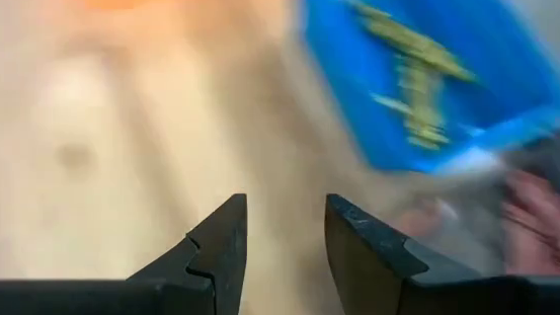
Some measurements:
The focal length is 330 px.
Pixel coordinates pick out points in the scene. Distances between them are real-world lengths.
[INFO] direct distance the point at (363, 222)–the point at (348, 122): 5.6 inches
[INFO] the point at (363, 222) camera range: 3.4 inches
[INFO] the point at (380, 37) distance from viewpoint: 9.9 inches
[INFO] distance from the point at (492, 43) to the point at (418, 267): 8.2 inches
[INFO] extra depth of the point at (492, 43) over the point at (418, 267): 5.9 inches
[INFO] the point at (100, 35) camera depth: 8.6 inches
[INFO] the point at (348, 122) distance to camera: 8.7 inches
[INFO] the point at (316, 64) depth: 9.2 inches
